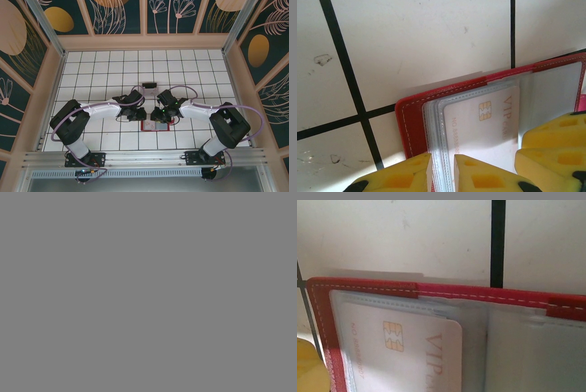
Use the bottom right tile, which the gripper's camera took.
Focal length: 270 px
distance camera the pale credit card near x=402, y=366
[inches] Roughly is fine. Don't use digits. four inches
